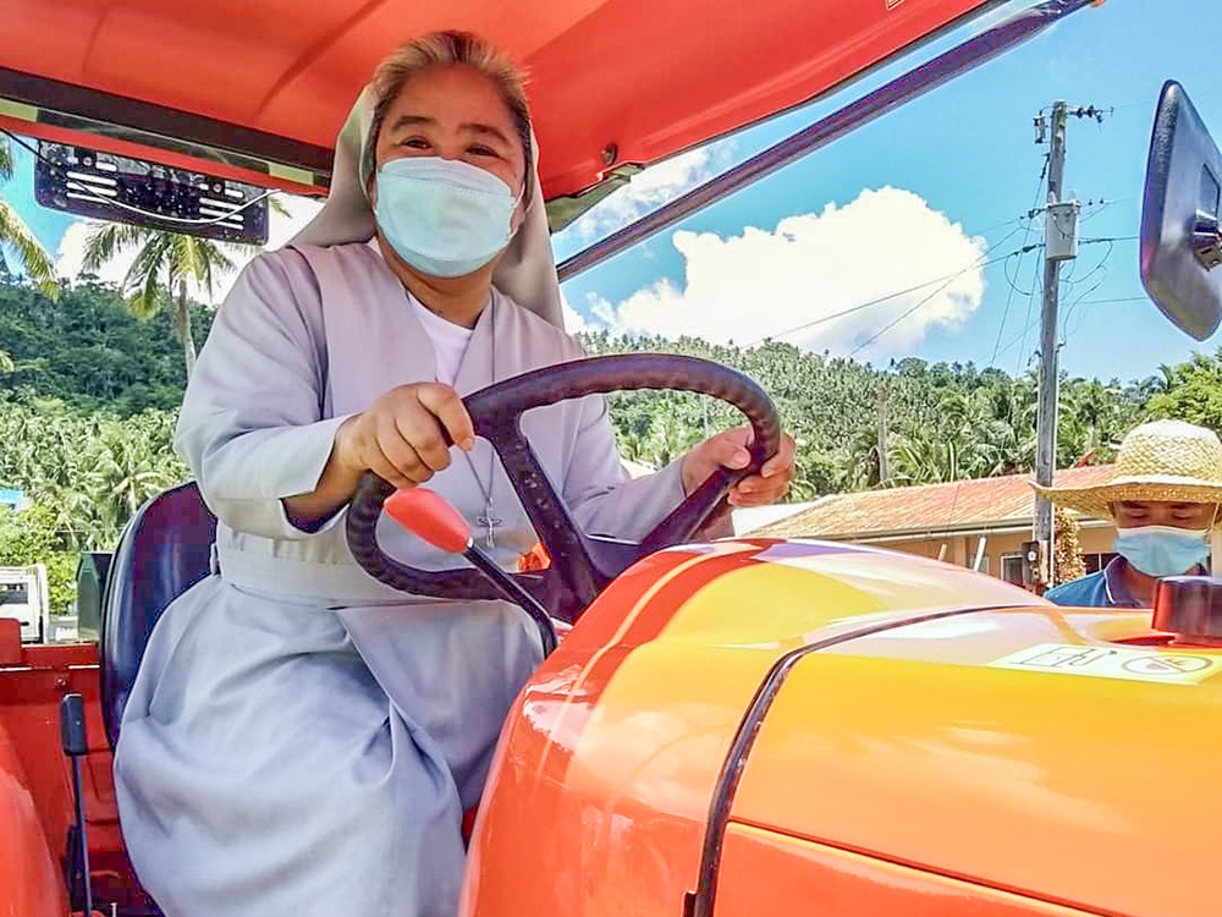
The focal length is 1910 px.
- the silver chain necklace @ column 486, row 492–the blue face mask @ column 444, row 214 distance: 1ft
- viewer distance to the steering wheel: 6ft
